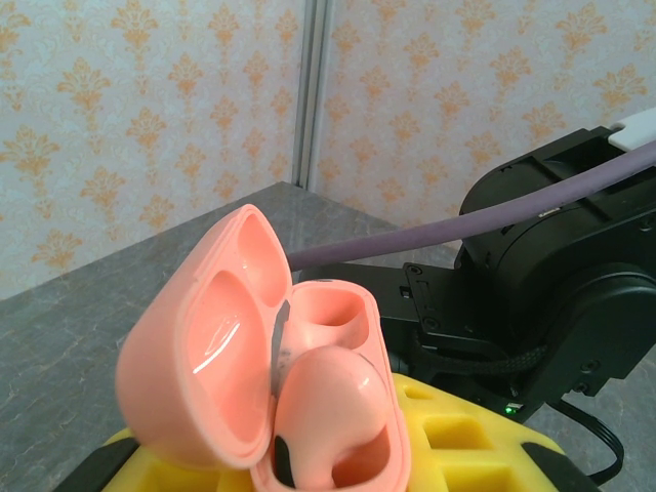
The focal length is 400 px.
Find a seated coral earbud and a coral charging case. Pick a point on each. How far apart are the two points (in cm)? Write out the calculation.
Seated coral earbud: at (333, 404), depth ≈ 5.9 cm
Coral charging case: at (197, 402), depth ≈ 5.2 cm
Difference in the image plane ≈ 1.8 cm
Depth difference = 5.9 − 5.2 = 0.7 cm
Straight-line distance = √(difference in the image plane² + depth difference²) = √(1.8² + 0.7²) = 1.9 cm
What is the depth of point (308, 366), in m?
0.06
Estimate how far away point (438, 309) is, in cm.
17.1
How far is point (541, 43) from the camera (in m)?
0.56
